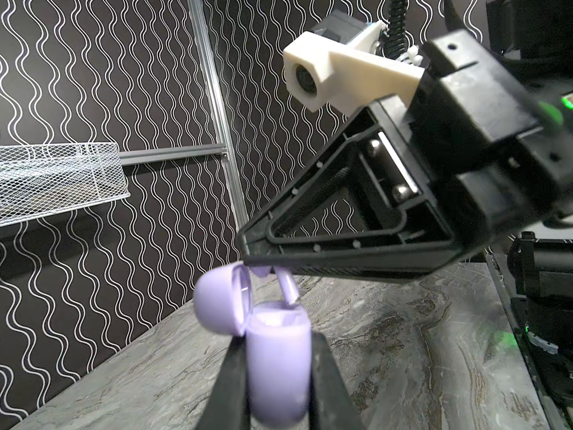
The distance separating the lavender earbud seen at <288, 286> and the lavender charging case seen at <276, 369> is roughly 36 mm.
The scene depth at the lavender earbud seen at <288, 286> is 107 mm.
In camera coordinates, the lavender charging case seen at <276, 369> has a depth of 73 mm.
The range offset of the surface at <9, 276> beyond the surface at <520, 43> is 354 mm.
In this photo, of the surface at <339, 321> and the surface at <248, 117>, the one closer to the camera is the surface at <339, 321>.
From where the picture was taken, the surface at <245, 270> is about 95 mm away.
Between the surface at <248, 117> and the surface at <51, 8>, the distance is 526 mm.
From the lens, the surface at <411, 162> is about 97 mm away.
